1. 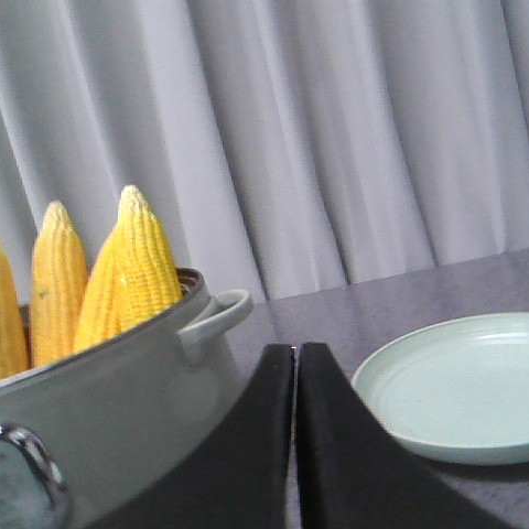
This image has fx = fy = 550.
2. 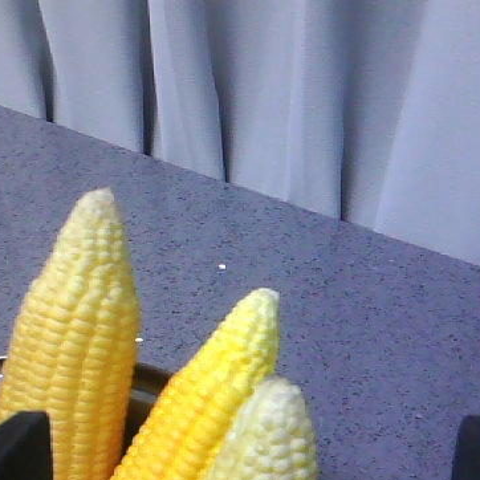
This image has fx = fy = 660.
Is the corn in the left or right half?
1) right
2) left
2) left
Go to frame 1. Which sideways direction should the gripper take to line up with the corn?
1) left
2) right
1) left
